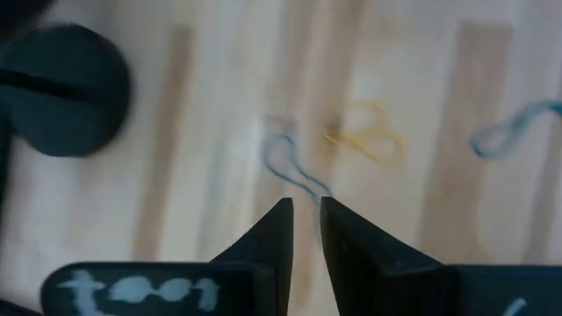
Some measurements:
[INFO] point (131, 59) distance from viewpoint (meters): 0.326
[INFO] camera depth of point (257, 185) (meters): 0.298
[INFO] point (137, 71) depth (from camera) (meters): 0.325
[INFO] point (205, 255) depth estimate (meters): 0.310
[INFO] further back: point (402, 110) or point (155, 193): point (155, 193)
